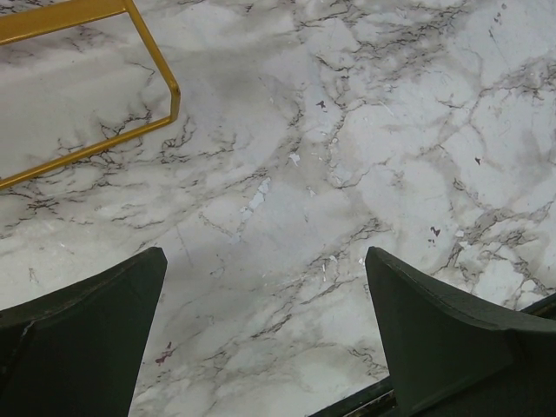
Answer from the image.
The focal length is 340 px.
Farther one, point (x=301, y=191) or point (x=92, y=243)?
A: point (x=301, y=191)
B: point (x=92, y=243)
A: point (x=301, y=191)
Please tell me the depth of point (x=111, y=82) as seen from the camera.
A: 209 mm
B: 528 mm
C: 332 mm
A: 209 mm
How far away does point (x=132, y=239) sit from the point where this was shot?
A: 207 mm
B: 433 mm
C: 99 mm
A: 207 mm
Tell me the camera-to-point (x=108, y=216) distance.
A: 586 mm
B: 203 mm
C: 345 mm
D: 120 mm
B: 203 mm
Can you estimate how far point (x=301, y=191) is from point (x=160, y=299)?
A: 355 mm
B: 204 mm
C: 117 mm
C: 117 mm
